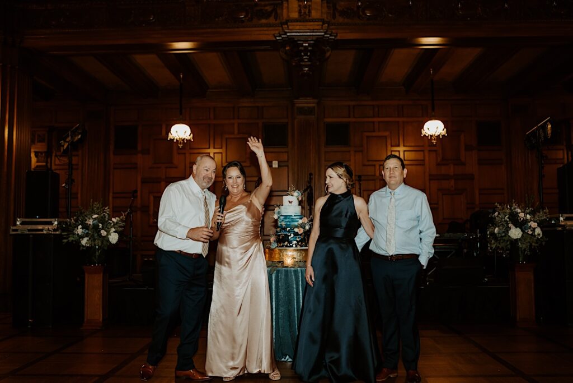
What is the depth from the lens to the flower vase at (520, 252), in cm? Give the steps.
Opposite edges: (518, 241), (518, 263)
Real span parallel to the image plane ≈ 26.8 cm
Span in pixels = 263 − 241 = 22 px
Focal length ≈ 470 px
Distance from the camera = focal length × real span ÷ span in pixels = 470 × 26.8 ÷ 22 = 572.5 cm
